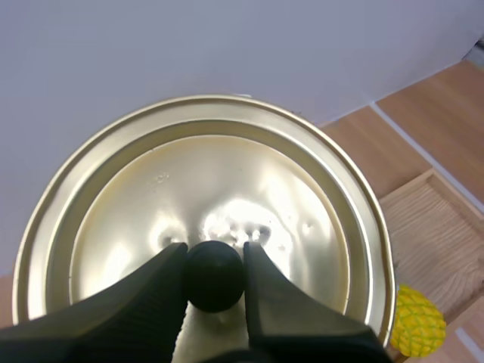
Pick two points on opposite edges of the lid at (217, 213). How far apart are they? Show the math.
Actual size ≈ 15.7 cm
Endpoints: (39, 203), (384, 224)
Apparent size = √((384 − 39)² + (224 − 203)²) = 346 px
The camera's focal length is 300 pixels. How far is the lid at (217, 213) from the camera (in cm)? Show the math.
Distance = focal length × actual size ÷ apparent size = 300 × 15.7 ÷ 346 = 13.6 cm
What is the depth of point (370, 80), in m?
0.441
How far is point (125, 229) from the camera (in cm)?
14.0
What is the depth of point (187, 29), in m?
0.210
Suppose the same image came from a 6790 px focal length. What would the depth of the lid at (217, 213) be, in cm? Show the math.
Distance = focal length × actual size ÷ apparent size = 6790 × 15.7 ÷ 346 = 308.1 cm
